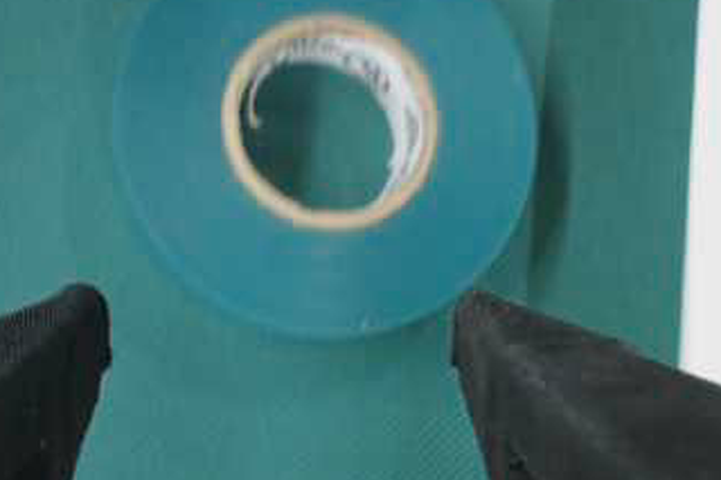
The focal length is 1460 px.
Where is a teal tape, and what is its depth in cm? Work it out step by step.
Pixel: (300, 278)
Edge pixels: (136, 34), (515, 224)
Span in pixels = √((515 - 136)² + (224 - 34)²) = 424 px
Physical span ≈ 7.1 cm
Distance from the camera = focal length · physical span / span in pixels = 1460 · 7.1 / 424 = 24.4 cm
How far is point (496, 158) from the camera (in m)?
0.250
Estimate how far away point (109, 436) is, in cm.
24.9
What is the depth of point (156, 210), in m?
0.237
